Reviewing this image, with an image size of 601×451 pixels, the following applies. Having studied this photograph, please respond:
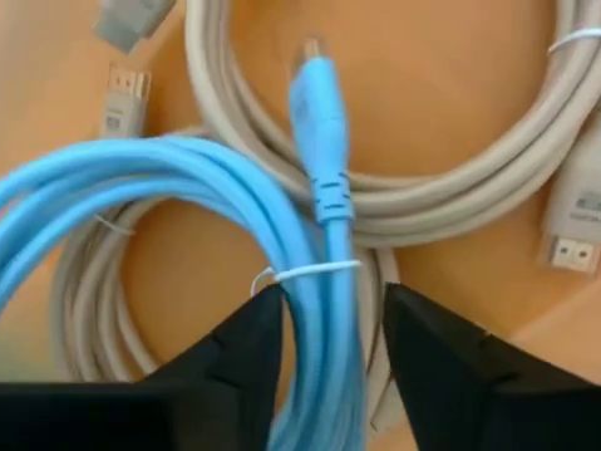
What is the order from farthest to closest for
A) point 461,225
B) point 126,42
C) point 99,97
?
point 99,97 > point 126,42 > point 461,225

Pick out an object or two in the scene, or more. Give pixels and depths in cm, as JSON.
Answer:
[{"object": "light-blue coil", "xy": [153, 189], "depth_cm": 12.0}]

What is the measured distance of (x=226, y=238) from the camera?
156 millimetres

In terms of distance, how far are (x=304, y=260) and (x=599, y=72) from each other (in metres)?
0.09

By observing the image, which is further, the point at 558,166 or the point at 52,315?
the point at 52,315

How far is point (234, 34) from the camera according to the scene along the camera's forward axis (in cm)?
15.1

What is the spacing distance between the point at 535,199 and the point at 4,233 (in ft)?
0.54

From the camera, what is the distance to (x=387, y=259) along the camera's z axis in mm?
129

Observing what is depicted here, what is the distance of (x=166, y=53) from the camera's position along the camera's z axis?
159mm

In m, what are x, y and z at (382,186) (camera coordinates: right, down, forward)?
(0.024, -0.012, 0.123)

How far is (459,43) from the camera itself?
132 mm

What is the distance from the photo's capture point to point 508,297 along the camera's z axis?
0.13 metres

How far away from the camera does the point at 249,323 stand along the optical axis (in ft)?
0.26

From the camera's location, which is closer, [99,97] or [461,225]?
[461,225]

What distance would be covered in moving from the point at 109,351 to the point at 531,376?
15.1cm

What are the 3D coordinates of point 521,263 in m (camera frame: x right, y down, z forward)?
(0.071, 0.012, 0.132)

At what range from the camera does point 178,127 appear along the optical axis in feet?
0.52

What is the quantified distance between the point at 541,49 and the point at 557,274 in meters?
0.07
